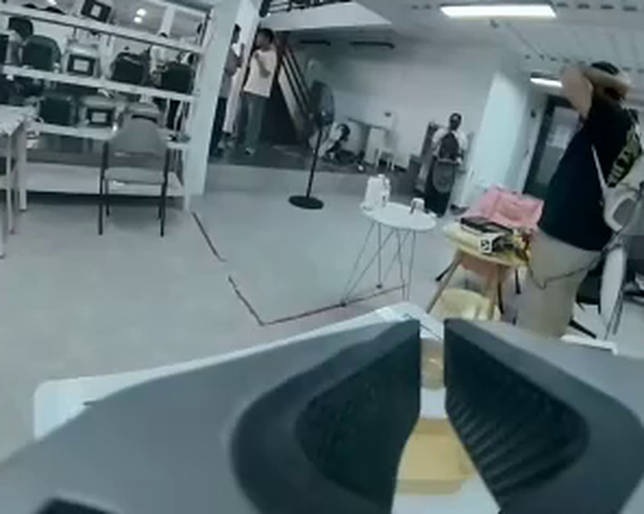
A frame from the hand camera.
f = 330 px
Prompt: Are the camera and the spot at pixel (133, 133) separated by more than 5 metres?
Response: no

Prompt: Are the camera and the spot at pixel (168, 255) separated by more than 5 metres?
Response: no

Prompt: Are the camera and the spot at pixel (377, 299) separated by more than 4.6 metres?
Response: no

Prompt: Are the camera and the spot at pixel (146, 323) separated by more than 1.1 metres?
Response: yes

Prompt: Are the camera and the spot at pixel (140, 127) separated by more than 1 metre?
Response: yes

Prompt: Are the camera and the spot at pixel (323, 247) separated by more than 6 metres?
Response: no

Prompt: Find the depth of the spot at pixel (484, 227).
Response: 1.60 metres

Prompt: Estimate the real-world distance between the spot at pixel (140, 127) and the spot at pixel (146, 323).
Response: 1.60 metres

